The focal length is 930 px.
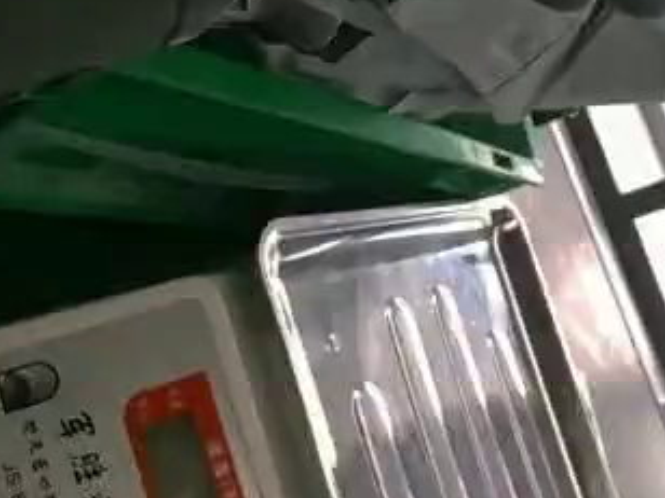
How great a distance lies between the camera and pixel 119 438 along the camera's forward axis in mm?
292

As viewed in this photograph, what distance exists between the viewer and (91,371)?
0.294 meters

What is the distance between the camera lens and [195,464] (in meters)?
0.297

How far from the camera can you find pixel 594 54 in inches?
11.50

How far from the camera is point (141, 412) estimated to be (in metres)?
0.295

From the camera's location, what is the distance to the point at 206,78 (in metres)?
0.286
